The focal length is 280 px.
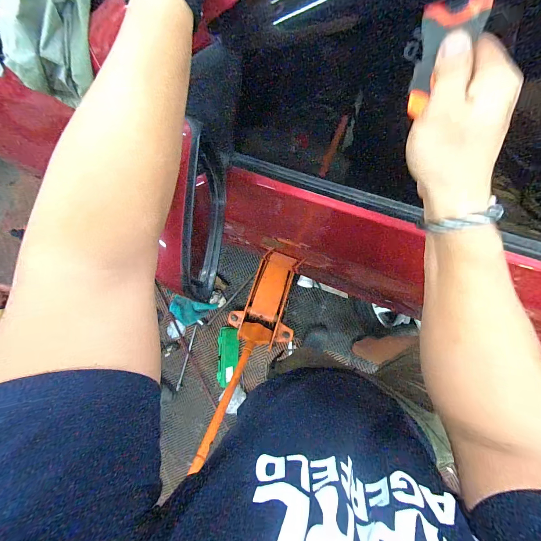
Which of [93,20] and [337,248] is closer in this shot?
[93,20]

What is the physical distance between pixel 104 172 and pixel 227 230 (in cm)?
126.4

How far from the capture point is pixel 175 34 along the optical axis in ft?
0.769

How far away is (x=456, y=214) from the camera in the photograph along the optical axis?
22.7 cm

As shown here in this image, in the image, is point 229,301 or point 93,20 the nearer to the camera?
point 93,20

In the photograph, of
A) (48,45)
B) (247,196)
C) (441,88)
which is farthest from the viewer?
(247,196)

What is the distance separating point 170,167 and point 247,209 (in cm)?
119.5

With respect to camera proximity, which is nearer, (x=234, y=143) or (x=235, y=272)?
(x=234, y=143)

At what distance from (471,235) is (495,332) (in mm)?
92

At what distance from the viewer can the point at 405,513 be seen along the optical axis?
0.226m

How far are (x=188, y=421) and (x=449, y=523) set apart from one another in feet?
5.009

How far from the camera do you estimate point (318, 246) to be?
1452 mm

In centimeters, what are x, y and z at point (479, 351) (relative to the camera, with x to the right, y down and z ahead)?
(18.8, 7.3, 25.6)

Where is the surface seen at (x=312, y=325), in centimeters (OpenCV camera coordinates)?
(21.8, 28.6, 148.3)

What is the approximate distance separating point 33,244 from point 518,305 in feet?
1.285

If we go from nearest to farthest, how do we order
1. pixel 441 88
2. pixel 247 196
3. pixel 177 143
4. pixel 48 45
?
pixel 441 88 < pixel 177 143 < pixel 48 45 < pixel 247 196

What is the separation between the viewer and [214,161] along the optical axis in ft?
1.351

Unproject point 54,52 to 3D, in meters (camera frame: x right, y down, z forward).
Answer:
(-0.304, -0.307, 0.399)

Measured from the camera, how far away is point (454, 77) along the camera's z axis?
0.694ft

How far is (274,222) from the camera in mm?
1432

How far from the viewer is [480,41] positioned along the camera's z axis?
8.43 inches

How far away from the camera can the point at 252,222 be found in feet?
4.758

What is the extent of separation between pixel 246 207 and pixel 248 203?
0.89 inches
